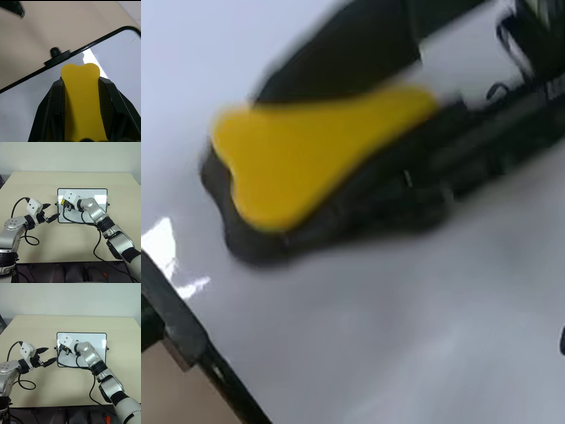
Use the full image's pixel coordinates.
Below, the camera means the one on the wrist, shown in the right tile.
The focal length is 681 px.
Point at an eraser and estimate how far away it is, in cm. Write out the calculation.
Pixel: (315, 164)
Endpoints: (208, 191), (404, 168)
Apparent span = √((404 - 208)² + (191 - 168)²) = 197 px
True span ≈ 4.6 cm
Distance = focal length × true span / apparent span = 681 × 4.6 / 197 = 15.9 cm
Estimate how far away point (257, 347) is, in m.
0.159
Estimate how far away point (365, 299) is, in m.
0.171
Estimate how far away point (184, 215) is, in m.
0.161
